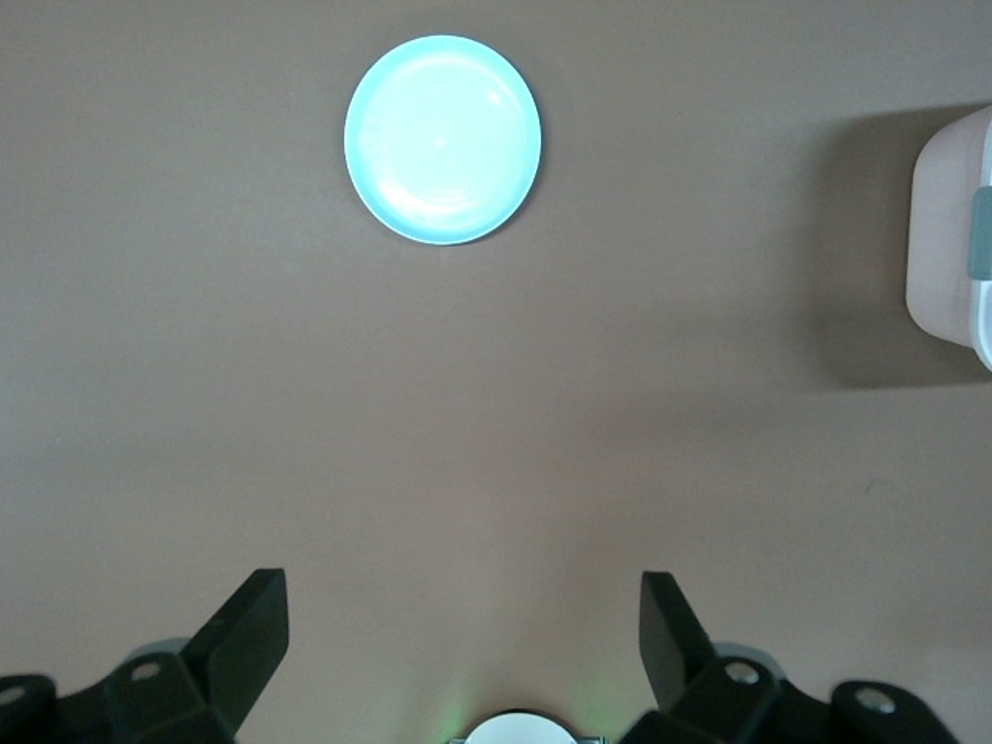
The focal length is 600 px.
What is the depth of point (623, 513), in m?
0.639
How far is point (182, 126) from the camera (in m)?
0.587
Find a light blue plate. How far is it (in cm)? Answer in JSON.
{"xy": [442, 124], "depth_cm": 56.5}
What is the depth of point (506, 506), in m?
0.646
